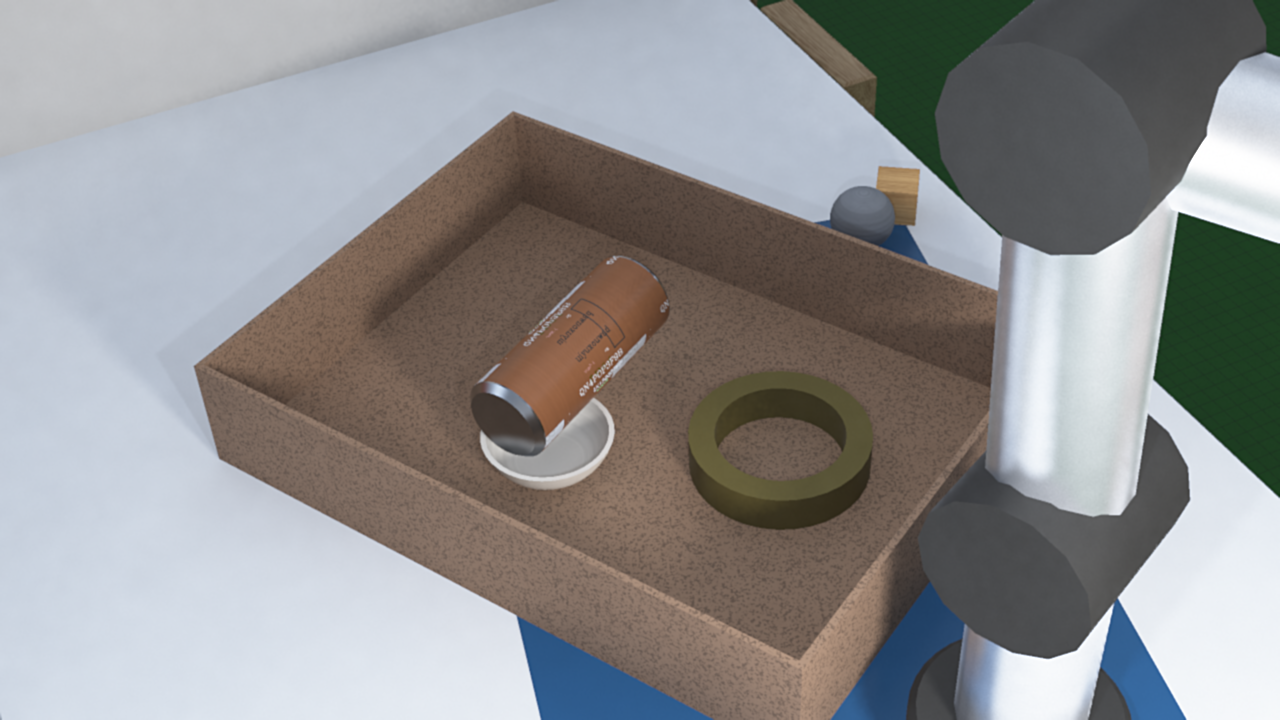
**Between the can at <569, 356> and the cube at <900, 191>, what's closest to the camera?**
can

**which one closer to camera, the ball at <863, 214> or point <981, 145>?**
point <981, 145>

**how much further is point <631, 281> than point <1054, 415> from the cam
(Unit: inches) Number only.**
13.8

**is point <607, 448> more distant from the lens than point <626, 125>**
No.

